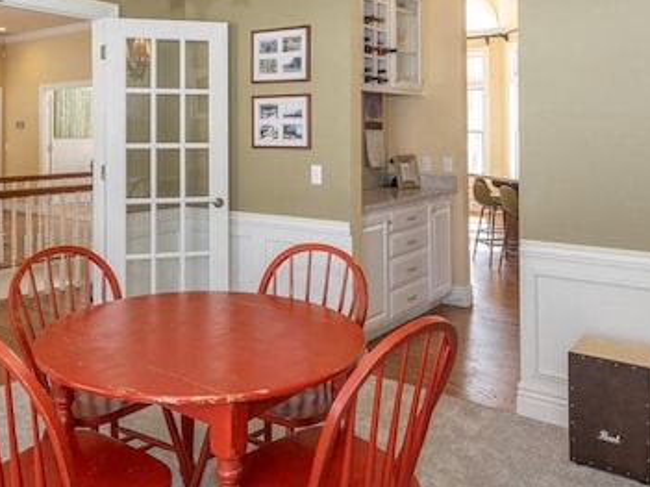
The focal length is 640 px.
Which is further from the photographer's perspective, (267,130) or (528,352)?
(267,130)

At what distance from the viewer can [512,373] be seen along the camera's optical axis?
3.81 m

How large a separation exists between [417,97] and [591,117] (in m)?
2.43

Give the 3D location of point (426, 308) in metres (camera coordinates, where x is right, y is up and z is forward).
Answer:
(0.75, -0.47, 4.96)

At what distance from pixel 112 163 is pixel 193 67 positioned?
0.78m

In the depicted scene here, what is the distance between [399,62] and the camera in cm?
503

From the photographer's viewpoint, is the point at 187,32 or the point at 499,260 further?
the point at 499,260

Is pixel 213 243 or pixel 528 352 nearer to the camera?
pixel 528 352

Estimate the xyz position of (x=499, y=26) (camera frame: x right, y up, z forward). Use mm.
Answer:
(2469, 3116, 9193)

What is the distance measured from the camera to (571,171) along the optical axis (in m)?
3.00

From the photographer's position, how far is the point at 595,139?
2917mm

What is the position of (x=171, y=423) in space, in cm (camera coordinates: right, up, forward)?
(-55, -63, 227)

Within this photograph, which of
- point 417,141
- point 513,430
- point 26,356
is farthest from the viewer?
point 417,141

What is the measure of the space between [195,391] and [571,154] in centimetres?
216

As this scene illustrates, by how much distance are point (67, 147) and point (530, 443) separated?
775 centimetres

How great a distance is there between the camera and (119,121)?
11.8ft

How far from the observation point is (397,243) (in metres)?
4.42

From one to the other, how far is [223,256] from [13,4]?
1.86 m

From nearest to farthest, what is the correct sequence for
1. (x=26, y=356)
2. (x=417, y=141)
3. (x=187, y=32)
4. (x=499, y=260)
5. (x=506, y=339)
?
(x=26, y=356) < (x=187, y=32) < (x=506, y=339) < (x=417, y=141) < (x=499, y=260)

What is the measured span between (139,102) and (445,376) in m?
2.73

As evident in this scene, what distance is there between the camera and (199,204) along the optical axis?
3.88 m

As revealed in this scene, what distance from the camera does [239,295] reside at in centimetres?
246

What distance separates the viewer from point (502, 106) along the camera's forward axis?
30.9 ft
